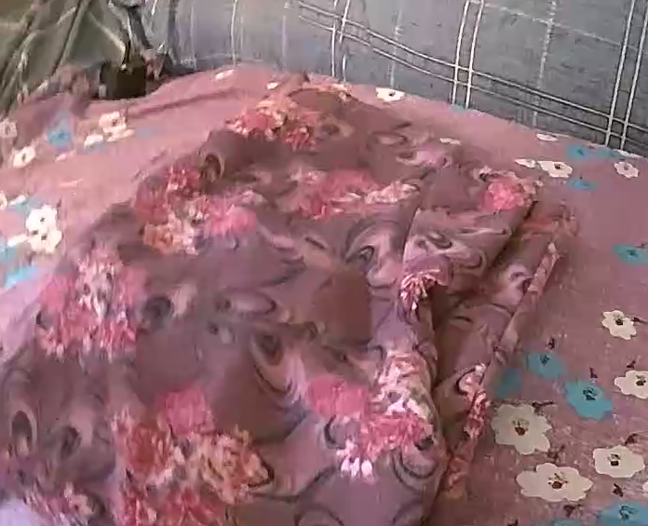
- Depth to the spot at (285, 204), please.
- About 28.4 centimeters from the camera.
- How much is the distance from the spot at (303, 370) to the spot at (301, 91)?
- 22.5 centimeters or so.
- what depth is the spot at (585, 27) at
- It's about 45.3 centimeters away.
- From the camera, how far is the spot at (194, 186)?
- Roughly 30.2 centimeters.
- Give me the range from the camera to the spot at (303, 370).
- I'd estimate 20.2 centimeters.
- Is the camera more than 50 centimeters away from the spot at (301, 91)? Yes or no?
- no
